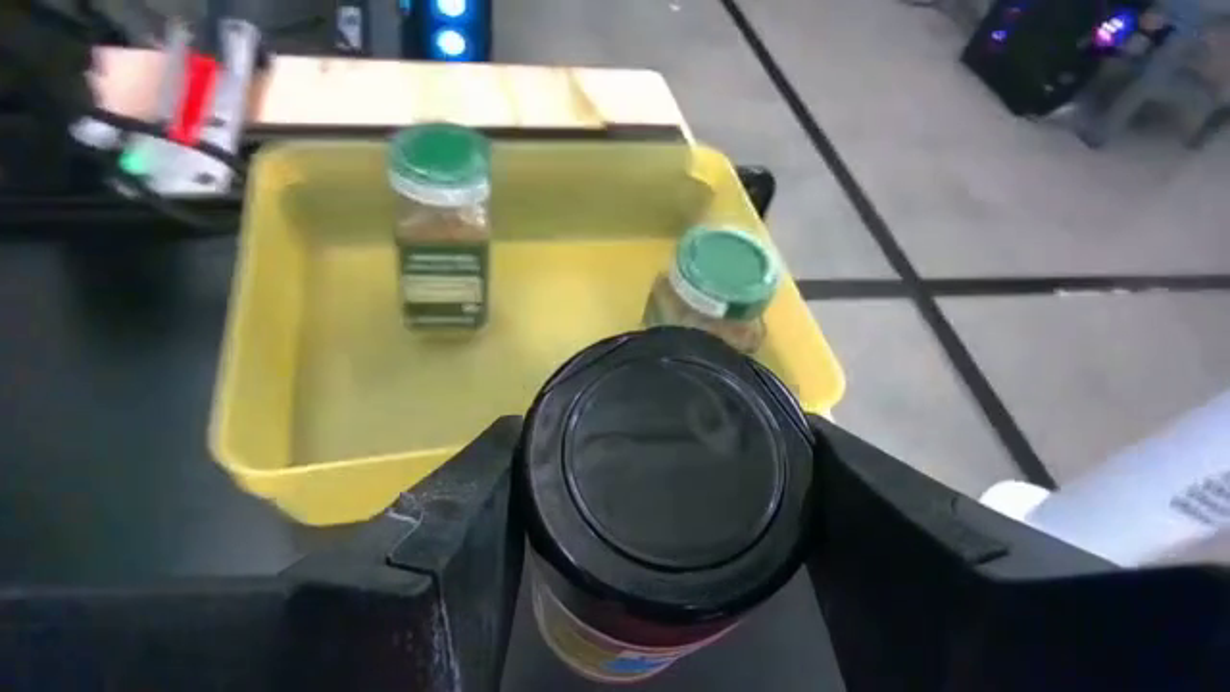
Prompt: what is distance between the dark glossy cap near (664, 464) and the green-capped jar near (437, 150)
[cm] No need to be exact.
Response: 22 cm

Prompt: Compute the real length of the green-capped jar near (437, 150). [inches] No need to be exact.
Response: 4 in

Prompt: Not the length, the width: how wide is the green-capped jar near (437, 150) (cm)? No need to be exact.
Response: 4 cm

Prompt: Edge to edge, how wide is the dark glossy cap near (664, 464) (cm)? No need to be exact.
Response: 4 cm

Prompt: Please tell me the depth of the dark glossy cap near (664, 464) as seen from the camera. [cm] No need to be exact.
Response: 9 cm

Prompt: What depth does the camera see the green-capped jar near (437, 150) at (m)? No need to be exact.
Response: 0.26 m

